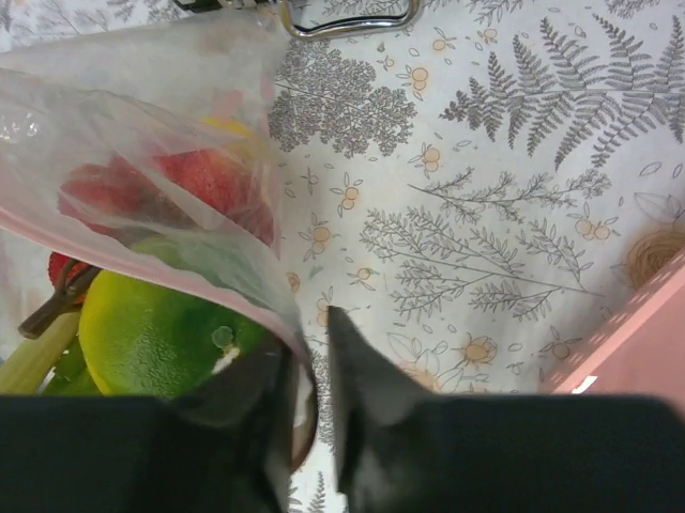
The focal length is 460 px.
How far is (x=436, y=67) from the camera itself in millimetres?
327

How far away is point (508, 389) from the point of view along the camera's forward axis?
0.957 feet

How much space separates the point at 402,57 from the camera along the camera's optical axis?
0.335 meters

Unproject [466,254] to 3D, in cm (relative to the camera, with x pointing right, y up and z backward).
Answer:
(8.0, 0.1, -30.8)

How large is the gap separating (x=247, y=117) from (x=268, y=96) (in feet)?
0.074

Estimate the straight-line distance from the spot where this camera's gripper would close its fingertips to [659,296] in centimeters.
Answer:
15.4

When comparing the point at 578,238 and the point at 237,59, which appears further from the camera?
the point at 237,59

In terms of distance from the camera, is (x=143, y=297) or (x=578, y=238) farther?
(x=578, y=238)

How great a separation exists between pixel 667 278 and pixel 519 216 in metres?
0.101

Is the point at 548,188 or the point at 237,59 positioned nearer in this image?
the point at 548,188

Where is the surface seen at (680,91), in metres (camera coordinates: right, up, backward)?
(0.199, 0.098, -0.284)

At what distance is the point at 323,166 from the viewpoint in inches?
13.48

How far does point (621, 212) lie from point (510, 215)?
0.204ft

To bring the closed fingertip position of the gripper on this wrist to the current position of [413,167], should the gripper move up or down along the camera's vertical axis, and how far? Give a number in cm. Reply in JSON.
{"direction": "up", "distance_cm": 8.2}

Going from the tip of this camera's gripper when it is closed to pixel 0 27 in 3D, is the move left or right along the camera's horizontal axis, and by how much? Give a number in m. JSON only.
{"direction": "left", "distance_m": 0.348}

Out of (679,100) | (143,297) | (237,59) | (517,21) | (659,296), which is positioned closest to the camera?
(143,297)

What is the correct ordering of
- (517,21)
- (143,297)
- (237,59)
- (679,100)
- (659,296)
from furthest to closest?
1. (237,59)
2. (517,21)
3. (679,100)
4. (659,296)
5. (143,297)

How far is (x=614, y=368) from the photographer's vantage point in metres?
0.222

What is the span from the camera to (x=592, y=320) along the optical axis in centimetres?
28.4

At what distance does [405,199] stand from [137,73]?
258 millimetres

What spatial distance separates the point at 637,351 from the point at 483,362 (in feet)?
0.294

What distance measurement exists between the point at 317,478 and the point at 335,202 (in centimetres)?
19.5

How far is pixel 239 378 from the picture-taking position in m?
0.086

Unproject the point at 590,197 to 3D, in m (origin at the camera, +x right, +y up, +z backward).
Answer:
(0.151, 0.036, -0.291)

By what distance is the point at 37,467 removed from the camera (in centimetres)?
3.0

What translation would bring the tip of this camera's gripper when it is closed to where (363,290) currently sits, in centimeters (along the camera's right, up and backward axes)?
(2.3, -0.3, -17.5)

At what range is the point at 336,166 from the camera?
34.0cm
